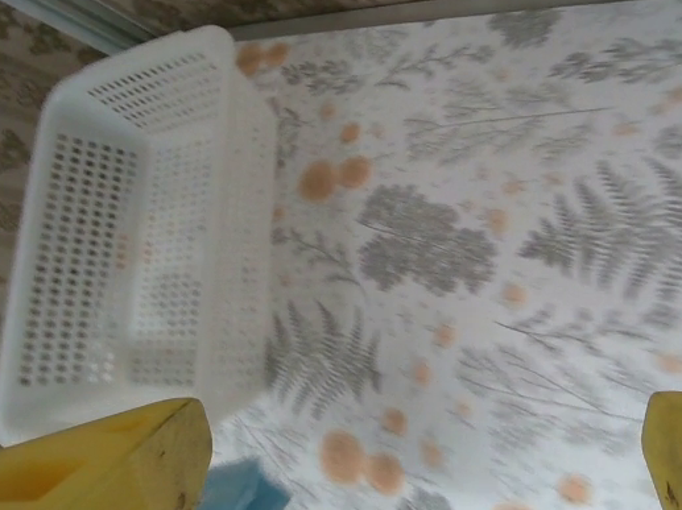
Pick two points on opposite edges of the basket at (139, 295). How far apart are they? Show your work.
True span ≈ 24.3 cm
Edges: (19, 233), (268, 241)
Apparent span = √((268 − 19)² + (241 − 233)²) = 249 px
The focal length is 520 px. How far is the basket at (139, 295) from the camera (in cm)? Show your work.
Distance from the camera = focal length × true span / apparent span = 520 × 24.3 / 249 = 50.7 cm
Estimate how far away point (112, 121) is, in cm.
55.7
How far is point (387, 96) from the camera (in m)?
0.462
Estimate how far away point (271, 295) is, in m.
0.477
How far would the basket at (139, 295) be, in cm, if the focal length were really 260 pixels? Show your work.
Distance from the camera = focal length × true span / apparent span = 260 × 24.3 / 249 = 25.4 cm
